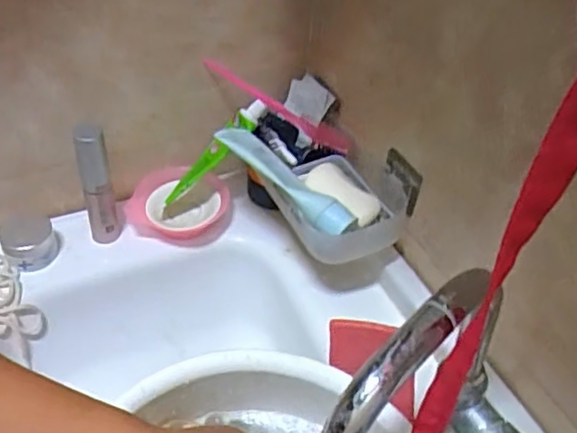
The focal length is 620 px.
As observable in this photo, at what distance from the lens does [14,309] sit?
651mm

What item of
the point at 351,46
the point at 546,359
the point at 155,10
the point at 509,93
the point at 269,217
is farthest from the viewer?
the point at 269,217

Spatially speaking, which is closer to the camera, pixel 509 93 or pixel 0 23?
pixel 509 93

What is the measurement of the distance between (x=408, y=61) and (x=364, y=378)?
0.35m

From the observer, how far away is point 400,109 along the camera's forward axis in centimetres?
63.1

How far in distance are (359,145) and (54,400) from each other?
1.440ft

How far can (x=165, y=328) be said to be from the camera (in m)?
0.69

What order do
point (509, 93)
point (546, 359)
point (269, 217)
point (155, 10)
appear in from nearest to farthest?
point (509, 93) → point (546, 359) → point (155, 10) → point (269, 217)

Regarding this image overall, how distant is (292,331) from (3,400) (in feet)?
1.24

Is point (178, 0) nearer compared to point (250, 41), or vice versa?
point (178, 0)

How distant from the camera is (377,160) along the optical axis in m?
0.68

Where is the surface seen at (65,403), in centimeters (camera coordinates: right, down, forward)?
(-13.5, 11.3, 36.9)

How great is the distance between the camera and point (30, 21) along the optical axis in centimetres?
58.2

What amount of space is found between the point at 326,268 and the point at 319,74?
228 mm

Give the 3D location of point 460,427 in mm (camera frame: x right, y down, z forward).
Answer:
(139, 171, 523)

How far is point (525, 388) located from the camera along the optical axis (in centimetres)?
56.7

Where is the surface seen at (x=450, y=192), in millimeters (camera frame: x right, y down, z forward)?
(149, -22, 588)

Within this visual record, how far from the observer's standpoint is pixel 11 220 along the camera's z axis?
27.79 inches

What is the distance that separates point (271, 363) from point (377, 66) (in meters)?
0.32

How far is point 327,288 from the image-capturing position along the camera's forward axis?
702 millimetres

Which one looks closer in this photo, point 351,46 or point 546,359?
point 546,359

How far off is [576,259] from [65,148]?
51.5 cm

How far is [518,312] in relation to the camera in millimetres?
567
